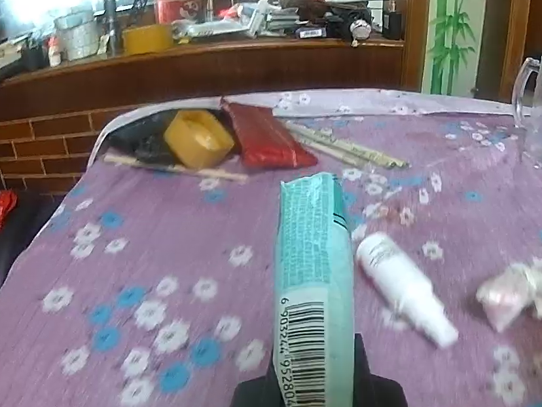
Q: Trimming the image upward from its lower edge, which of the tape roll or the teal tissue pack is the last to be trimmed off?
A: The tape roll
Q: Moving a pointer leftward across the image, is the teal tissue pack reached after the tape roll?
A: No
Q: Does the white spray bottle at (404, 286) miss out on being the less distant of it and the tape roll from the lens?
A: No
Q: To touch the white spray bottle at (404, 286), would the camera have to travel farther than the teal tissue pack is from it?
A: Yes
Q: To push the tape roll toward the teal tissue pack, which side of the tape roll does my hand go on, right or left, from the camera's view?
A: Left
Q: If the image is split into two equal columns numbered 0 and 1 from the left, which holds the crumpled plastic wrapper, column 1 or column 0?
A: Column 1
